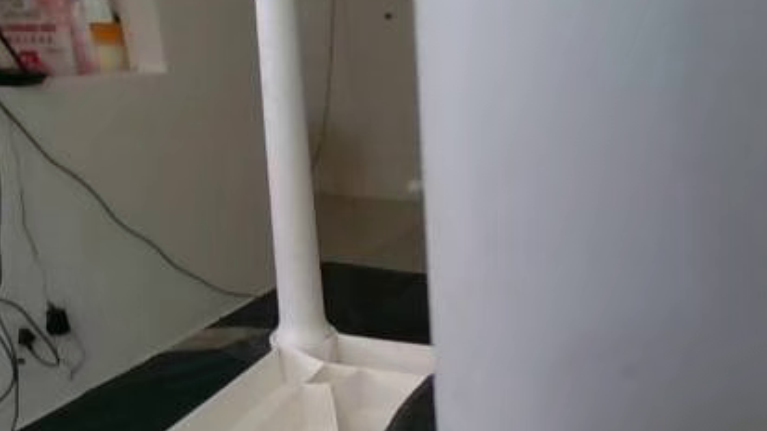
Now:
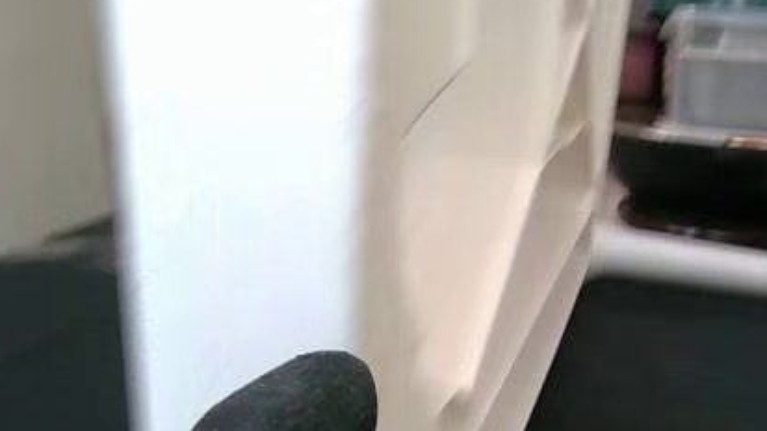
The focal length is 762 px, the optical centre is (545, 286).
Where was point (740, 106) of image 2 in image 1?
out of view
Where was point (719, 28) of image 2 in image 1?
out of view
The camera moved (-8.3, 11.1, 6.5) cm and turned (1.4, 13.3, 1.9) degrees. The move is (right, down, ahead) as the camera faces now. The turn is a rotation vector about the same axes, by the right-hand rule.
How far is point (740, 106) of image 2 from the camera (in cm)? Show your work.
Same point in image 1: out of view, so can't triangulate
Depth by eye: about 102.3 cm
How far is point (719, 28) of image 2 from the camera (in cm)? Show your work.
Same point in image 1: out of view, so can't triangulate
Depth by eye: about 100.1 cm
